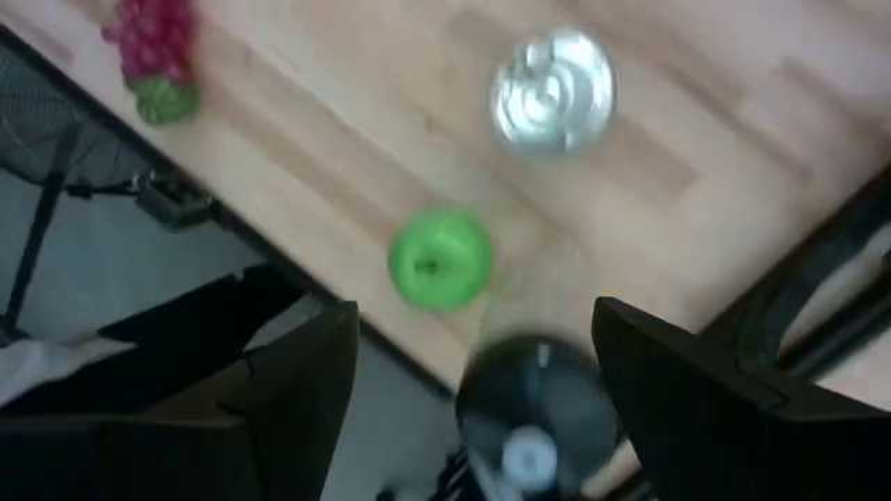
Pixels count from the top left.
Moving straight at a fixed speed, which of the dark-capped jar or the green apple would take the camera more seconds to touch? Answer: The green apple
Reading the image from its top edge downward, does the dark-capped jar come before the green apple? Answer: No
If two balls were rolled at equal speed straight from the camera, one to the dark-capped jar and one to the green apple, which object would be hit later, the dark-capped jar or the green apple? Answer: The green apple
